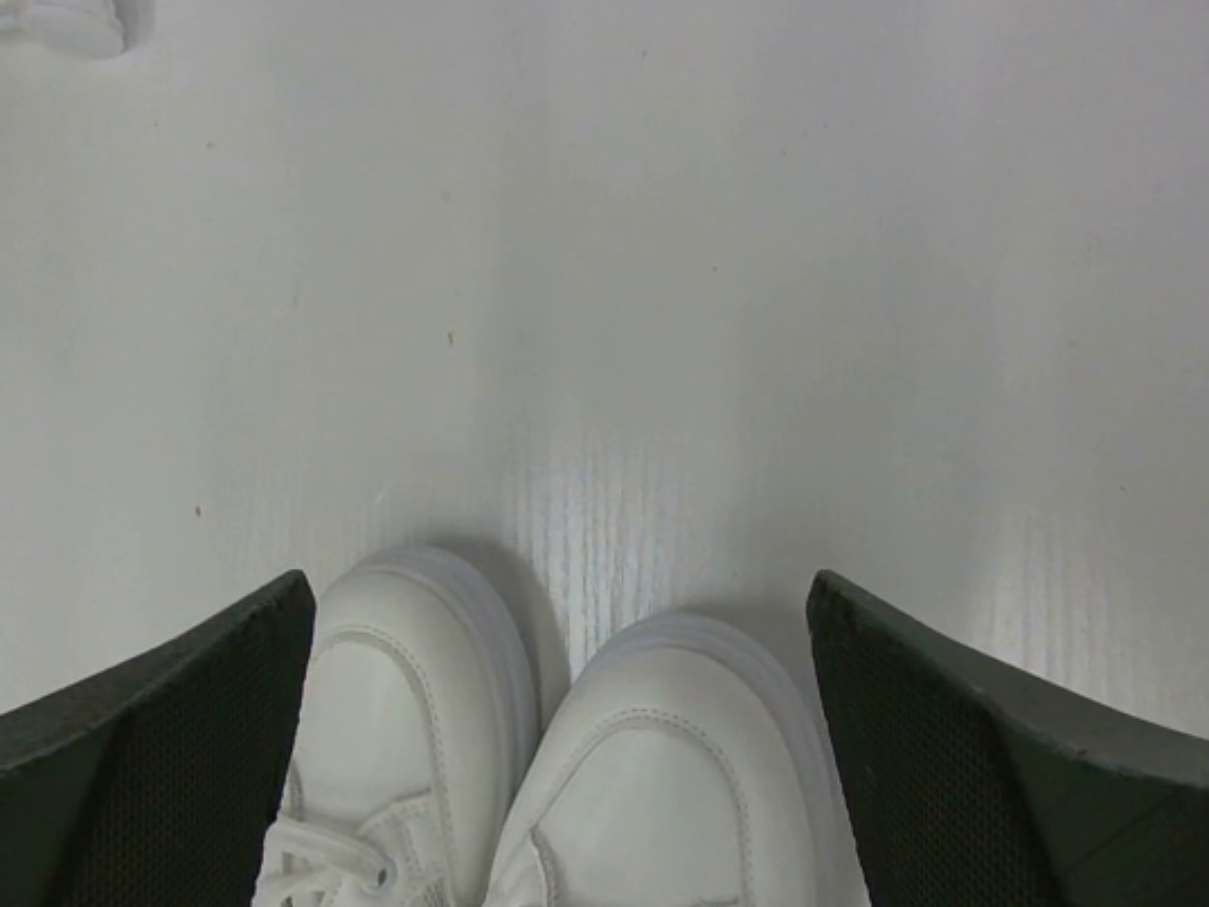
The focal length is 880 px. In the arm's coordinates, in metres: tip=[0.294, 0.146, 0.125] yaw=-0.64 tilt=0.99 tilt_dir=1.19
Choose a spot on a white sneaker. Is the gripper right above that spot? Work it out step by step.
White sneaker: pixel (654, 851)
Where the gripper would land: (705, 566)
Gap right in the image ≈ -0.003 m
Gap up in the image ≈ -0.066 m
Image right, in the arm's axes = (cos(yaw), sin(yaw)) = (cos(-0.64), sin(-0.64)) = (0.802, -0.597)
Image up, in the arm's axes = (-sin(yaw), cos(yaw)) = (0.597, 0.802)
Move = gap right × image right + gap up × image up = -0.003 × (0.802, -0.597) + (-0.066) × (0.597, 0.802) = (-0.042, -0.051) m
Goal = tip + move = (0.294, 0.146) + (-0.042, -0.051) = (0.252, 0.095) m
Length of the move = √((-0.042)² + (-0.051)²) = 0.066 m
Lined up (within 0.02 m)? 0.066 ≥ 0.02, so no
